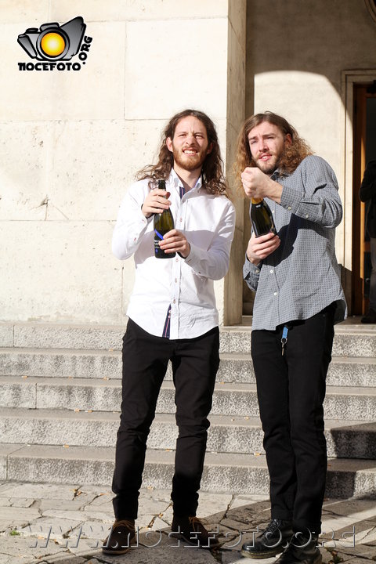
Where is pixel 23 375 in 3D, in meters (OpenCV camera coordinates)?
(-1.29, 0.73, 5.77)

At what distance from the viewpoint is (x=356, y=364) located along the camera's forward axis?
5.38 metres

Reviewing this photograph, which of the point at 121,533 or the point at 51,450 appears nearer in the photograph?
the point at 121,533

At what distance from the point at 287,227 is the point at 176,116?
79 cm

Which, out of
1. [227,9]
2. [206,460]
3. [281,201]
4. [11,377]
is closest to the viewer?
[281,201]

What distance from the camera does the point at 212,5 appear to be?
6.78m

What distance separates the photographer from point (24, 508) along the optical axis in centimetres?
403

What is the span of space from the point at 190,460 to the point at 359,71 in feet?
23.6

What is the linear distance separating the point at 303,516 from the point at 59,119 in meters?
4.92

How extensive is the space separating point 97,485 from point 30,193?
338 centimetres

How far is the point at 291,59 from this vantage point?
31.0ft

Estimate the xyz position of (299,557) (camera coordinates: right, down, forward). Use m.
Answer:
(0.47, 1.15, 3.08)

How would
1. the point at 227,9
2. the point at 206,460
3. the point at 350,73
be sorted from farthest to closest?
the point at 350,73 > the point at 227,9 > the point at 206,460

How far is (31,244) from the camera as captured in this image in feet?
22.9

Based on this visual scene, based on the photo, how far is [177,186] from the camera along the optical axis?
11.6 feet

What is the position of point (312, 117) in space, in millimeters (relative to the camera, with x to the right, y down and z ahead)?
(1579, -2088, 9359)

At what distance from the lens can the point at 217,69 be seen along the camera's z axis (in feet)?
22.3

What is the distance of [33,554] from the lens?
3377 mm

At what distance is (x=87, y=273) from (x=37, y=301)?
1.85 ft

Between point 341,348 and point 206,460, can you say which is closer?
point 206,460

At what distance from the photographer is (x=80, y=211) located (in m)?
6.91

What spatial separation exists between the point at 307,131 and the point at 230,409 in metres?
5.23

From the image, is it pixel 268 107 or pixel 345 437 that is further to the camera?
pixel 268 107
